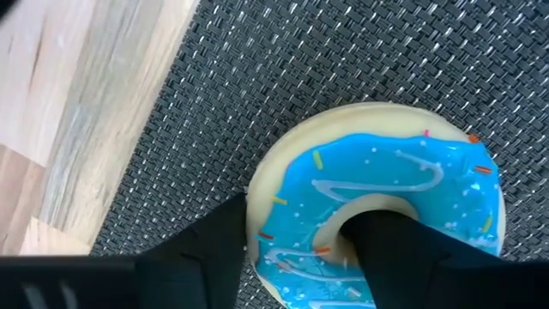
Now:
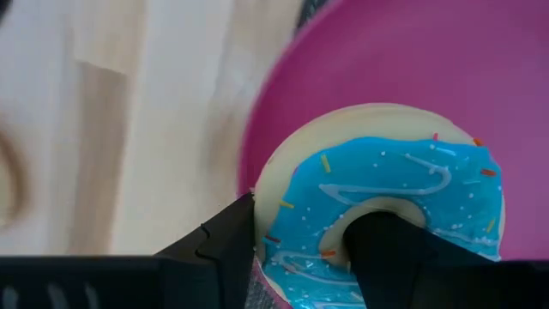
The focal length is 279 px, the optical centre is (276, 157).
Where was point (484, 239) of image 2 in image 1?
moved
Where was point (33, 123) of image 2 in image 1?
out of view
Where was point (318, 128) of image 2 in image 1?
moved
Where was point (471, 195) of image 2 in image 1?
moved
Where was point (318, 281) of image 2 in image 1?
moved
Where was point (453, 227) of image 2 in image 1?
moved
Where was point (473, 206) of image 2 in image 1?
moved
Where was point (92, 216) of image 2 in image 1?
out of view
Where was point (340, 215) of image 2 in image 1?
moved
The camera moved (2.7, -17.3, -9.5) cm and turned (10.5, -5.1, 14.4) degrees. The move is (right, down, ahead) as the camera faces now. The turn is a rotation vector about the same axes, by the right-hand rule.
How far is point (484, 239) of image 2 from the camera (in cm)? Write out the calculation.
In image 1: it moved, so can't triangulate
Depth: about 7.7 cm
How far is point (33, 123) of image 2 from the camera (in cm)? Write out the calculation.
In image 1: out of view, so can't triangulate
Depth: about 15.5 cm
